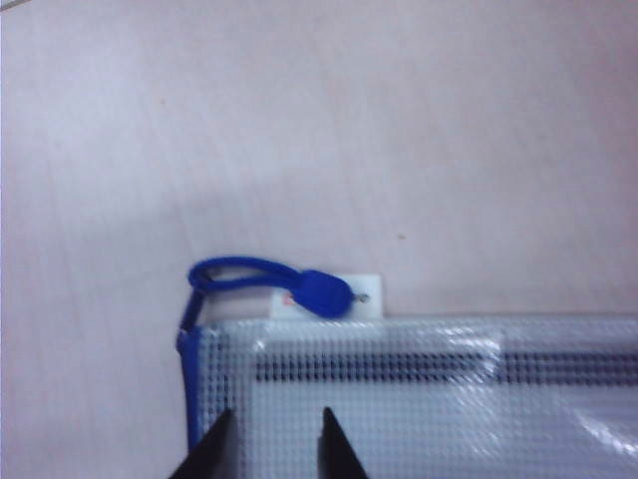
Query: Determine whether the bag at (429, 400) is within 0.04 m of the end-effector fingertips.
[1] No [2] Yes
Result: [1]
